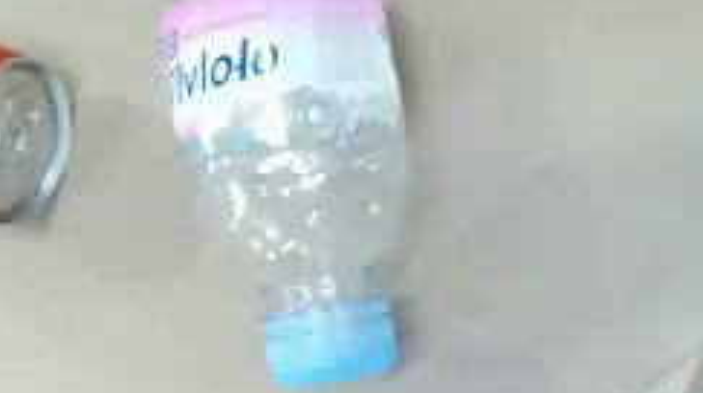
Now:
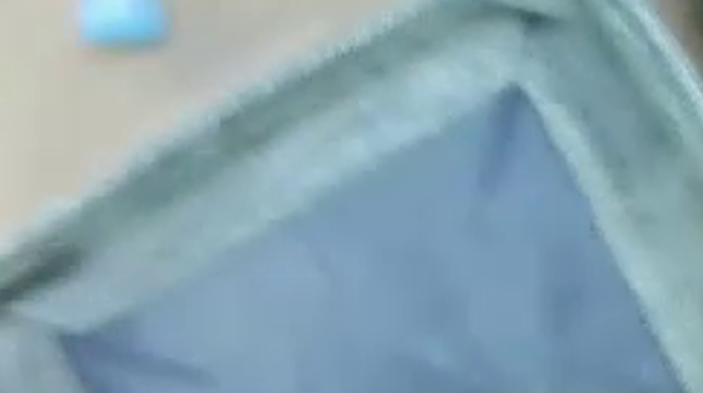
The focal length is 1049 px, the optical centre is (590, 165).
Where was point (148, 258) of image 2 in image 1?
out of view
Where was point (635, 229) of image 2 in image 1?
out of view
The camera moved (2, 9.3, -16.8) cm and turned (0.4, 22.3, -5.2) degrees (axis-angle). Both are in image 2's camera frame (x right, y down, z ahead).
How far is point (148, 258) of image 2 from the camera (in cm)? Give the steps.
In image 1: out of view, so can't triangulate
Estimated depth ≈ 36.7 cm
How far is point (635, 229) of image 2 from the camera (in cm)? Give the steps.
In image 1: out of view, so can't triangulate
Estimated depth ≈ 40.0 cm
